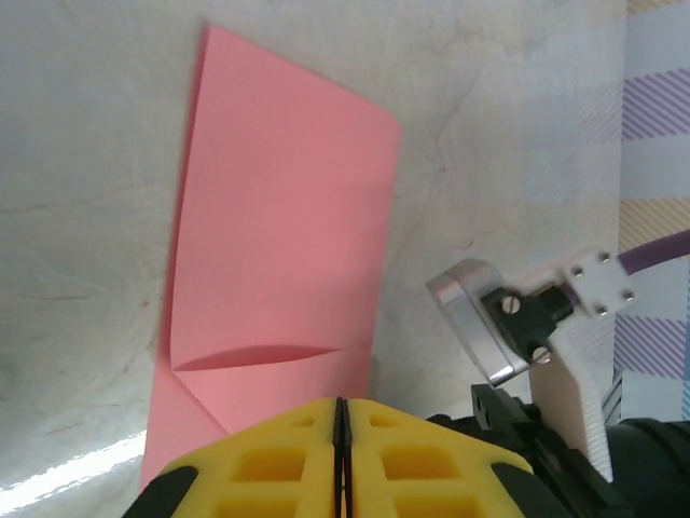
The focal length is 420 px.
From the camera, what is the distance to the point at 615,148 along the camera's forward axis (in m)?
0.546

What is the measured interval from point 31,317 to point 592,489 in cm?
15.7

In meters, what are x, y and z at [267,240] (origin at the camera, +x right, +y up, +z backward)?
(-0.025, 0.007, -0.150)

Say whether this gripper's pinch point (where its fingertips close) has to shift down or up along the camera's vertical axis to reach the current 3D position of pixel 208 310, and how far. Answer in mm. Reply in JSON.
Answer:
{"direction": "up", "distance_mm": 19}

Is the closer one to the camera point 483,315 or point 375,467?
point 375,467

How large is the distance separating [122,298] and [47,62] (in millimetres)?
60

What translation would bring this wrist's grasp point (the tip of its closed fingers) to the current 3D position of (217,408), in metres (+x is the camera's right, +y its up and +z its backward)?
(-0.041, -0.013, -0.045)

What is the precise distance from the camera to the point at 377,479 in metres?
0.060

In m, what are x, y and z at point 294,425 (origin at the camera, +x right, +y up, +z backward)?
(-0.008, -0.030, -0.076)

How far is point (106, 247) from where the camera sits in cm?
11.1

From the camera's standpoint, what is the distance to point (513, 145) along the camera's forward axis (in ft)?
0.995

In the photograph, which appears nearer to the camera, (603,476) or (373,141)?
(603,476)

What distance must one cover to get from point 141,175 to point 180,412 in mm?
72

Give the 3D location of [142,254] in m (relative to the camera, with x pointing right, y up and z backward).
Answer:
(-0.055, 0.002, -0.118)

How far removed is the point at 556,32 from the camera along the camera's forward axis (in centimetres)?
36.3

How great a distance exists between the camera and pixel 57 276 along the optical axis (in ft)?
0.340

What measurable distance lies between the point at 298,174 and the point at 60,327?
0.297 ft

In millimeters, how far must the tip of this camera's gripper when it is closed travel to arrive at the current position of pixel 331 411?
13

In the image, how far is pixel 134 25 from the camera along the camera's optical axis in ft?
0.372

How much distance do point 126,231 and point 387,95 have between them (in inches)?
5.21

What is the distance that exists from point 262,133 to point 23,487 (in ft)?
0.389

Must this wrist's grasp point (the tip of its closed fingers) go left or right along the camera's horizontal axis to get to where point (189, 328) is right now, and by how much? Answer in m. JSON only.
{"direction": "left", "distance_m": 0.047}

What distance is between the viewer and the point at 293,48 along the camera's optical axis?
154mm

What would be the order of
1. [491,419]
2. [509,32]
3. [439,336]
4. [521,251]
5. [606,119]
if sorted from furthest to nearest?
[606,119] → [521,251] → [509,32] → [439,336] → [491,419]

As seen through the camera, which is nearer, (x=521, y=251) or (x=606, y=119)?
(x=521, y=251)

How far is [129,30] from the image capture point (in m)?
0.113

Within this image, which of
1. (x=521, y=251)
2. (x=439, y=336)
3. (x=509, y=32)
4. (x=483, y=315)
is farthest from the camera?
(x=521, y=251)
